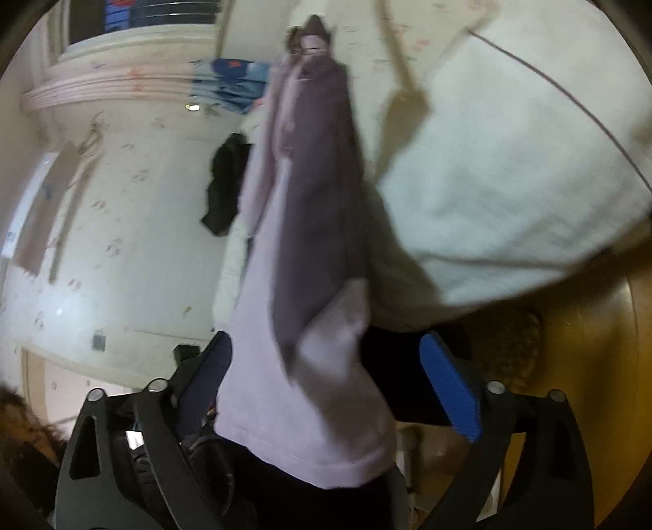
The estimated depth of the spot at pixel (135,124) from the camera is 135.8 cm.
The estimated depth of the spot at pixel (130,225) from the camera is 126.7 cm.
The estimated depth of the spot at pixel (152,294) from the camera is 123.2 cm.
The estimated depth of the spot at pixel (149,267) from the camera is 126.1 cm.
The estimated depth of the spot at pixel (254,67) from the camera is 103.6 cm.
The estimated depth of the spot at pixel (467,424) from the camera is 6.1 cm.
